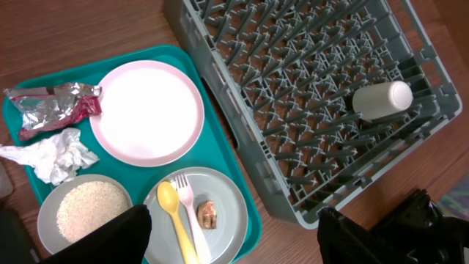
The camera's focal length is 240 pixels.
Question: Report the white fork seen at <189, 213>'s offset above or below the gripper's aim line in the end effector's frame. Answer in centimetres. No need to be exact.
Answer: Down: 23cm.

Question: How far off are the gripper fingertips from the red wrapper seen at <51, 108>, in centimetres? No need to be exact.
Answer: About 37cm.

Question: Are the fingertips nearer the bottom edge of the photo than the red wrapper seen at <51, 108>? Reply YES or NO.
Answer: YES.

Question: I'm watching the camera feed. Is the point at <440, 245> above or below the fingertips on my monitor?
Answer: Below.

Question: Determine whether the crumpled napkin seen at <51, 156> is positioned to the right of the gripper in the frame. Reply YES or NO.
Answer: NO.

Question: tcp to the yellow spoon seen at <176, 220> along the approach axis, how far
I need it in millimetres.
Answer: About 222mm.

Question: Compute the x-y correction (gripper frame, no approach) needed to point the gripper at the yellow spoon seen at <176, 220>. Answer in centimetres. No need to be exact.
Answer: Left: 10cm, then down: 24cm.

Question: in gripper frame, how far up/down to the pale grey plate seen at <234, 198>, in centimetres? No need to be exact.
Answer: Down: 23cm.

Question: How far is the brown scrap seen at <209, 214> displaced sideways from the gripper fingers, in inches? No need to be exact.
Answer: Left: 2in.

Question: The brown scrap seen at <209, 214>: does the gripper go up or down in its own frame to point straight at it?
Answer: Down.

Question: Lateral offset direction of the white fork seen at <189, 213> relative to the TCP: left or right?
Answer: Left.

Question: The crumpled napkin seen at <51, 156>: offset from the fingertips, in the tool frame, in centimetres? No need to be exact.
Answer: Left: 27cm, then down: 11cm, then forward: 23cm.

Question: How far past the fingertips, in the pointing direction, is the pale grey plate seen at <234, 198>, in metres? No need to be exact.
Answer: About 0.27m.

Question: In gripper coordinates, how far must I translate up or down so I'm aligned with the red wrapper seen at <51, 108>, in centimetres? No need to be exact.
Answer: Down: 5cm.

